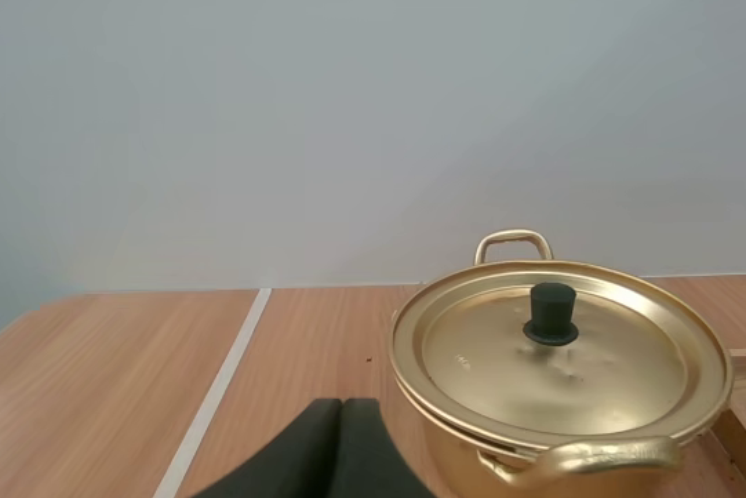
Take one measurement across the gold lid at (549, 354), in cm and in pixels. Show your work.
Actual span ~ 16.6 cm
Edges: (415, 295), (709, 425)
Apparent span = sqrt((709 - 415)**2 + (425 - 295)**2) = 321 px
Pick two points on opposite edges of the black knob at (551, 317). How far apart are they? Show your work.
Actual span ~ 3.1 cm
Edges: (551, 283), (551, 345)
Apparent span = 345 - 283 = 62 px
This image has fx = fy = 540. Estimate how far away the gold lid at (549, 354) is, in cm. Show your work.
Depth = focal length * actual span / apparent span = 540 * 16.6 / 321 = 27.9 cm
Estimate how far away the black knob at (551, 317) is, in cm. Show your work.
Depth = focal length * actual span / apparent span = 540 * 3.1 / 62 = 27.0 cm
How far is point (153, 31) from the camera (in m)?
0.394
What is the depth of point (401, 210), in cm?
46.5
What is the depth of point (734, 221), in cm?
46.1
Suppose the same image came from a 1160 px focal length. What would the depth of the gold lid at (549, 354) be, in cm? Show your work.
Depth = focal length * actual span / apparent span = 1160 * 16.6 / 321 = 60.0 cm
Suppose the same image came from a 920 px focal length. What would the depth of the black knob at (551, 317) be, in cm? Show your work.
Depth = focal length * actual span / apparent span = 920 * 3.1 / 62 = 46.0 cm
